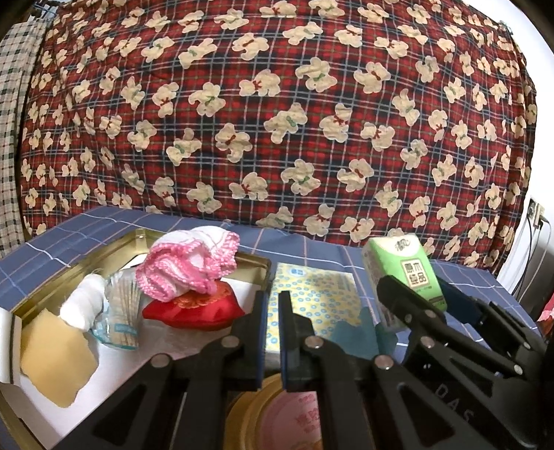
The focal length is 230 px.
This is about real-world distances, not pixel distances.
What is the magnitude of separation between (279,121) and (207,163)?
0.159 meters

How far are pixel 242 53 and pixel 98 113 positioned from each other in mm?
364

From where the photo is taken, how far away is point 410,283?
0.413ft

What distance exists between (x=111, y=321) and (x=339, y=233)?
1.456 ft

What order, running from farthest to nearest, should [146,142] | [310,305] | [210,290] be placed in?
[146,142], [310,305], [210,290]

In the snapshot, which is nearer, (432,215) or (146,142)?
(146,142)

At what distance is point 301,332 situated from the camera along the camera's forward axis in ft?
0.273

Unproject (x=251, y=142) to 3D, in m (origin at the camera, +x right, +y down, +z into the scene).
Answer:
(-0.046, -0.155, 0.399)

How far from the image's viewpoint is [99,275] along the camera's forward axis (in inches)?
7.28

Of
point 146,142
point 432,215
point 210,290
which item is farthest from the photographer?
point 432,215

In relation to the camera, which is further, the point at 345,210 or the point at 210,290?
the point at 345,210

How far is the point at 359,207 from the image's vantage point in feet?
1.491

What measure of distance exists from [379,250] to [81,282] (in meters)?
0.275

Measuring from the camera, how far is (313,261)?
1.240ft

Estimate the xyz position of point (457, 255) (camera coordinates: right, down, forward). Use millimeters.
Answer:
(507, 73, 476)

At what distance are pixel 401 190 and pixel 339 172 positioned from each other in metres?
0.154

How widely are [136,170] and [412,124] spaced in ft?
1.988

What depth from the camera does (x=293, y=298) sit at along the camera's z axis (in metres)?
0.191

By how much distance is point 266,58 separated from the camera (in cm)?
33.6

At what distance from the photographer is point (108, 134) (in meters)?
0.385

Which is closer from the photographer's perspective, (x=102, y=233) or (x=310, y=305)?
(x=310, y=305)

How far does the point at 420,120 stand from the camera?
371 millimetres

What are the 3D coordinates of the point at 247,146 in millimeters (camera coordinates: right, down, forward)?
(-54, -147, 404)
